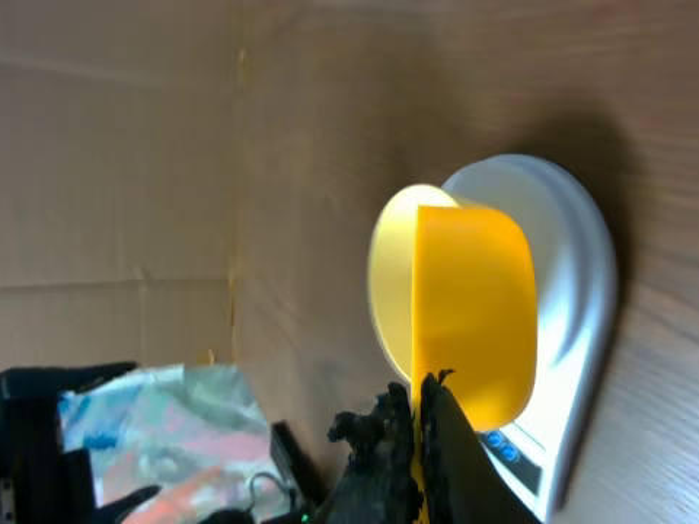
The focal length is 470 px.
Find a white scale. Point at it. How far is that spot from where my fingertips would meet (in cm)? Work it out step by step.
Where the fingertips would meet: pixel (400, 432), depth ~ 9.5 cm
White scale: pixel (514, 182), depth ~ 27.4 cm
Ahead = object depth - fingertip depth = 27.4 - 9.5 = 17.9 cm
Right of the fingertips ~ 6.6 cm
Down from the fingertips ~ -7.9 cm
Distance = sqrt(ahead**2 + right**2 + down**2) = sqrt(17.9**2 + 6.6**2 + (-7.9)**2) = 20.6 cm
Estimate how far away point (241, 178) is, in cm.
96.9
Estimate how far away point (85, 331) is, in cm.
91.6
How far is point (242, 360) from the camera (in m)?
1.005
